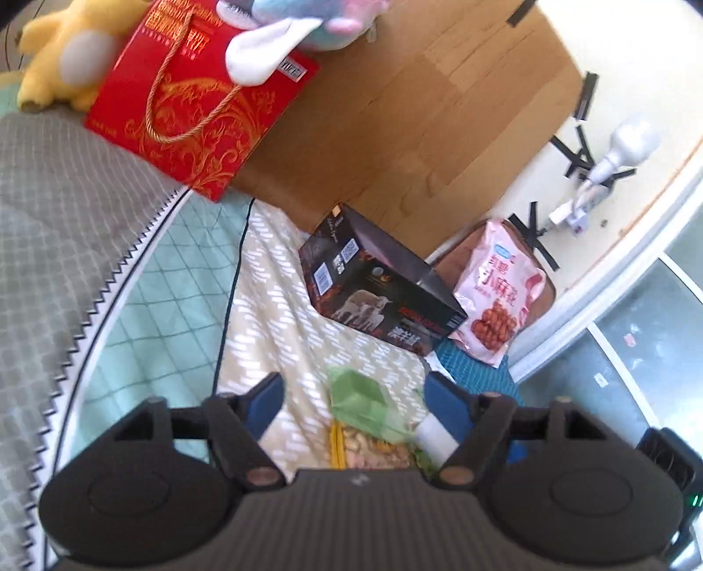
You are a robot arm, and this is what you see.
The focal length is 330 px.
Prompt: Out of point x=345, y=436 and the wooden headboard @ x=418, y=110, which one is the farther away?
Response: wooden headboard @ x=418, y=110

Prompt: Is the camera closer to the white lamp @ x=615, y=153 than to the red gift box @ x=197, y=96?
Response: no

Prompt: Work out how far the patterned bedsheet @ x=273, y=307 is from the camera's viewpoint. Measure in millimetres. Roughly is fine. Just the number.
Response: 289

